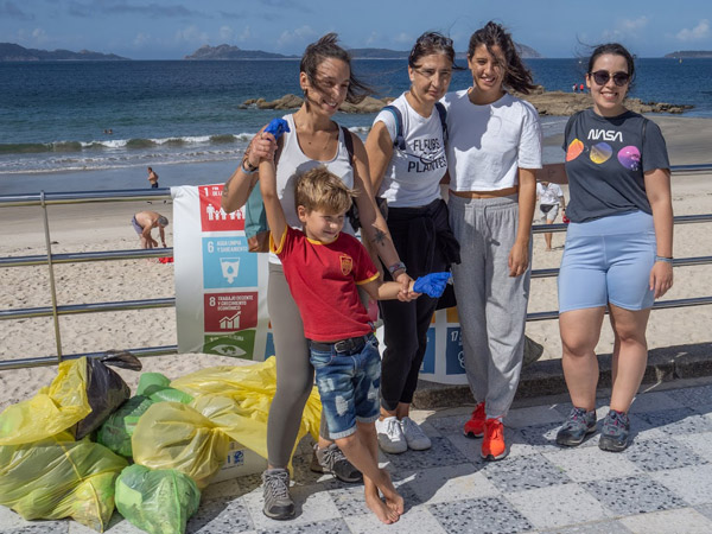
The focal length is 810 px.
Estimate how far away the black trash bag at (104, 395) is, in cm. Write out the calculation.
Edge pixels: (106, 352), (93, 434)
Physical size ≈ 34.4 cm
Apparent size = √((106 − 93)² + (434 − 352)²) = 83 px
Distance from the camera = focal length × physical size ÷ apparent size = 810 × 34.4 ÷ 83 = 335.7 cm
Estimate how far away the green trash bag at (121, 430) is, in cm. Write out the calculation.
Edge pixels: (143, 395), (120, 456)
Physical size ≈ 26.7 cm
Apparent size = √((143 − 120)² + (456 − 395)²) = 65 px
Distance from the camera = focal length × physical size ÷ apparent size = 810 × 26.7 ÷ 65 = 332.7 cm
